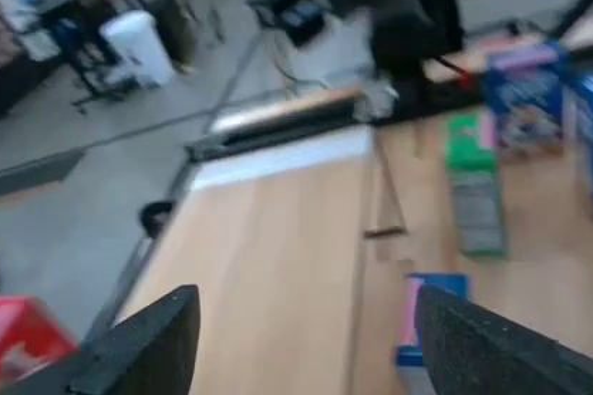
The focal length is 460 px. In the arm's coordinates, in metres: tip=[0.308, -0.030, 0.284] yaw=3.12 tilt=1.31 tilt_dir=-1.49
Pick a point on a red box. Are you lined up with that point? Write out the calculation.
Red box: pixel (2, 340)
Spot straight below the gripper: below the picture
Gap right in the picture ≈ -0.146 m
Gap up in the picture ≈ 0.055 m
Picture right, in the arm's axes = (cos(yaw), sin(yaw)) = (cos(3.12), sin(3.12)) = (-1.000, 0.022)
Picture up, in the arm's axes = (-sin(yaw), cos(yaw)) = (-0.022, -1.000)
Move = gap right × picture right + gap up × picture up = -0.146 × (-1.000, 0.022) + 0.055 × (-0.022, -1.000) = (0.145, -0.058) m
Goal = tip + move = (0.308, -0.030) + (0.145, -0.058) = (0.453, -0.088) m
Length of the move = √(0.145² + (-0.058)²) = 0.156 m
Lined up (within 0.02 m)? 0.156 ≥ 0.02, so no
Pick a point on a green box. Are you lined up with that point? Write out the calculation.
Green box: pixel (472, 164)
Spot straight below the gripper: below the picture
Gap right in the picture ≈ 0.116 m
Gap up in the picture ≈ 0.269 m
Picture right, in the arm's axes = (cos(yaw), sin(yaw)) = (cos(3.12), sin(3.12)) = (-1.000, 0.022)
Picture up, in the arm's axes = (-sin(yaw), cos(yaw)) = (-0.022, -1.000)
Move = gap right × picture right + gap up × picture up = 0.116 × (-1.000, 0.022) + 0.269 × (-0.022, -1.000) = (-0.122, -0.266) m
Goal = tip + move = (0.308, -0.030) + (-0.122, -0.266) = (0.186, -0.296) m
Length of the move = √((-0.122)² + (-0.266)²) = 0.293 m
Lined up (within 0.02 m)? 0.293 ≥ 0.02, so no
